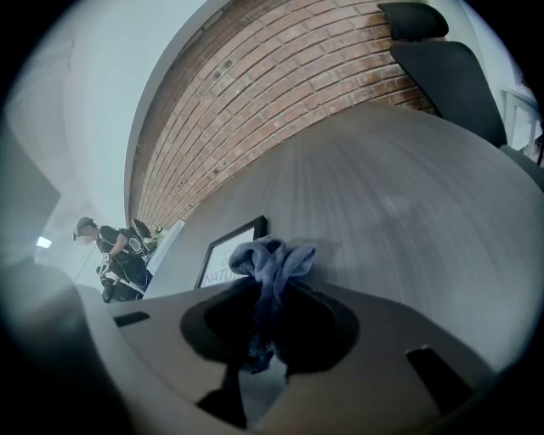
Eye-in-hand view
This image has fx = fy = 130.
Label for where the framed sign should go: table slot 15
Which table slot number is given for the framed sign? Slot 15
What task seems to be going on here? The gripper seems to be wiping the table with a cloth.
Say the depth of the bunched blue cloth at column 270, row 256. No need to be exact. 10 centimetres or so.
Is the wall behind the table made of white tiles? No, the wall behind the table is made of reddish-brown bricks.
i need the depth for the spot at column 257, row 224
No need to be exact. Around 21 centimetres.
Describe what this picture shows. A fisheye view shows a gripper holding a bunched cloth over a grey table, with a framed sign on the table, a brick wall and a dark chair beyond it, and a person in a cap off to the left.
